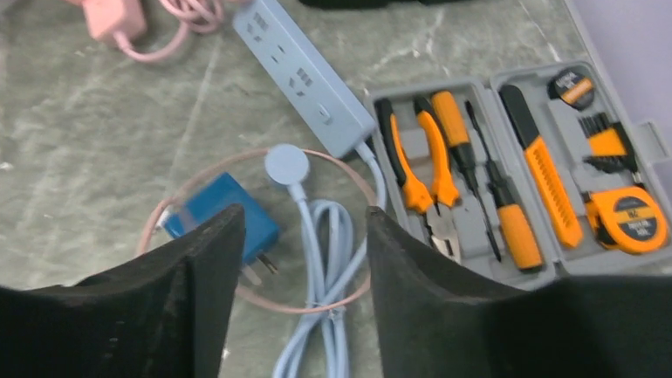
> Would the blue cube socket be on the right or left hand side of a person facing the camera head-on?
Right.
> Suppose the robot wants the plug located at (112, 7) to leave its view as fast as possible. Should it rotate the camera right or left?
Right.
